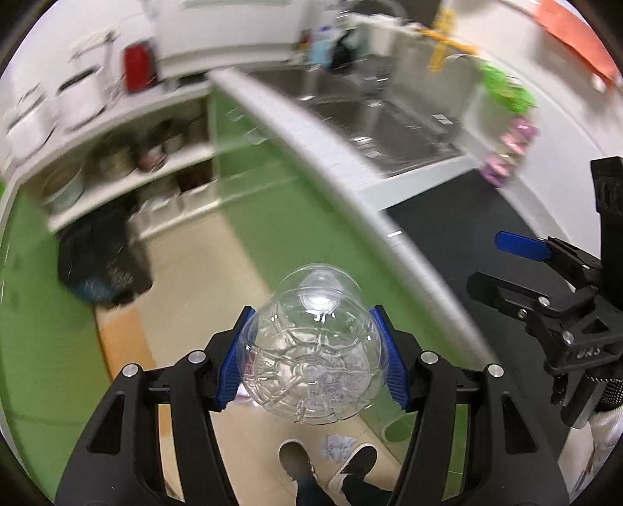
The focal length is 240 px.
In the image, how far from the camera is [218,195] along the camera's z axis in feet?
4.047

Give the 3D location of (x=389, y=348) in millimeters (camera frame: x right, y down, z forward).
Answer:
(31, 38, 86)

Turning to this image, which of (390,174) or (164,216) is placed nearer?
(390,174)

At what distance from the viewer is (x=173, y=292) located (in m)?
1.027

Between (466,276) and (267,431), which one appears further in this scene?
(267,431)

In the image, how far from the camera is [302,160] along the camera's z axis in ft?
1.324

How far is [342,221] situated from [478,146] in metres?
0.550

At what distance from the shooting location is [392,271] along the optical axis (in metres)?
0.330

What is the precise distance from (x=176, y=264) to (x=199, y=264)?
0.437ft

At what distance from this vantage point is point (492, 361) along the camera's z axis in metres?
0.229

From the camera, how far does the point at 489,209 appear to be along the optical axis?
422mm

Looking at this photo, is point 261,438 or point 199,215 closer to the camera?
point 261,438

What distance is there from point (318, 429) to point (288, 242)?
0.779m

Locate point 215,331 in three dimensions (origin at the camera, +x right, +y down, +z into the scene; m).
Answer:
(-0.424, 0.353, 0.970)

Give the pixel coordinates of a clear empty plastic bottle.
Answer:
(312, 350)

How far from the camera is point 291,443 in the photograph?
2.377 feet

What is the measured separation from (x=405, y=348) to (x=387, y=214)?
282 millimetres

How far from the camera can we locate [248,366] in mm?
86
